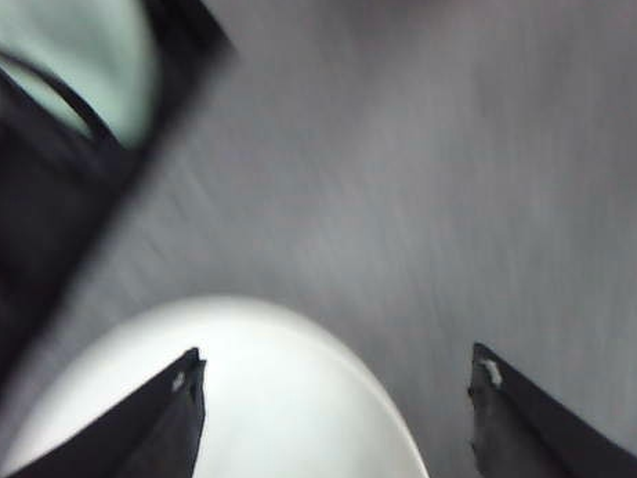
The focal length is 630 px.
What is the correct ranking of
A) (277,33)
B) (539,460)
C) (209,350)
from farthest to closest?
(277,33) → (209,350) → (539,460)

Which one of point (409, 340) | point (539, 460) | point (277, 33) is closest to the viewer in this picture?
point (539, 460)

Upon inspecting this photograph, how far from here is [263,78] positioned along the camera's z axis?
1.113 feet

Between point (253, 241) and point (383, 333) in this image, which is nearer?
point (383, 333)

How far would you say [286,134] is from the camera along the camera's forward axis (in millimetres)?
322

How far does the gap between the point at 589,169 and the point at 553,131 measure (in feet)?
0.076

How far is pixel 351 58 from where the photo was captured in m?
0.322

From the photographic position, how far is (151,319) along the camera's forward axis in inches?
12.33

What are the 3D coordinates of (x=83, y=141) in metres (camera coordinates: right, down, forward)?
(-0.123, -0.051, 0.333)

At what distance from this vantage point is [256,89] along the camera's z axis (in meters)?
0.339

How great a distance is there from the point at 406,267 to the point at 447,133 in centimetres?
6.7

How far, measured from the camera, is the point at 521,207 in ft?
0.878

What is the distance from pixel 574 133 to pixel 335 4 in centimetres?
14.6

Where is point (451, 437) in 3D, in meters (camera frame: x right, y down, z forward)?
(0.053, 0.079, 0.252)

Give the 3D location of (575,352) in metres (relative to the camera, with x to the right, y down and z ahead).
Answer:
(0.100, 0.044, 0.244)

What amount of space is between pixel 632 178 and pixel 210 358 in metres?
0.198

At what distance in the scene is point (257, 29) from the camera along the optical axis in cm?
35.1

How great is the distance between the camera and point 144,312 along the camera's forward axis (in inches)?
12.55

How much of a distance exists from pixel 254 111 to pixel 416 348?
0.503ft

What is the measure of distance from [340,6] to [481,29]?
0.079 metres

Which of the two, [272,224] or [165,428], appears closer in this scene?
[165,428]

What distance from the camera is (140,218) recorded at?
0.340 m
